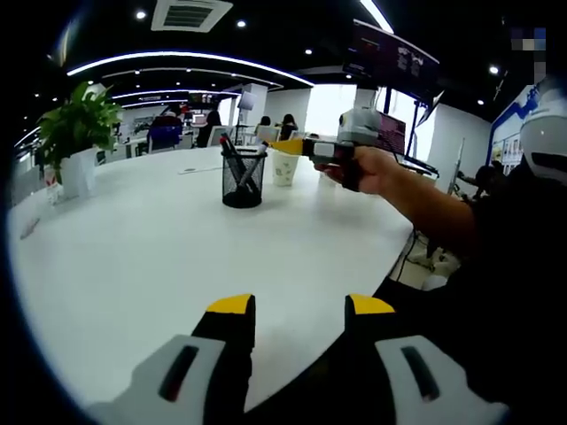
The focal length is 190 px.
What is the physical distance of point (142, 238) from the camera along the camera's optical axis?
0.673 feet

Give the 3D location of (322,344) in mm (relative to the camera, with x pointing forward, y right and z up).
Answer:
(129, 23, -109)

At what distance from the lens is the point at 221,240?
24.2cm

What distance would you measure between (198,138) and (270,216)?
9.273 feet

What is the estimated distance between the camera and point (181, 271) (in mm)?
175

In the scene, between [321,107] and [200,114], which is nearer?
[200,114]

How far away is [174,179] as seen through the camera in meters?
0.443

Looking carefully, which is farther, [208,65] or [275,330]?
[208,65]

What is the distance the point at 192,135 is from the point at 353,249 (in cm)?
330.1

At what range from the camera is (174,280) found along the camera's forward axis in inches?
6.38

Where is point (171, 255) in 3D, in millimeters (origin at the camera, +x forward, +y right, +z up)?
(194, -155, -50)

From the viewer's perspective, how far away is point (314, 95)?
16.339 feet

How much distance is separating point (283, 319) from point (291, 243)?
4.82 inches

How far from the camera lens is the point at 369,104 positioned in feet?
13.161

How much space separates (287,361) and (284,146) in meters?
0.294

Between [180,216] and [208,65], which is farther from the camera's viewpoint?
[208,65]

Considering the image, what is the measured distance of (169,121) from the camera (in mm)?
1903
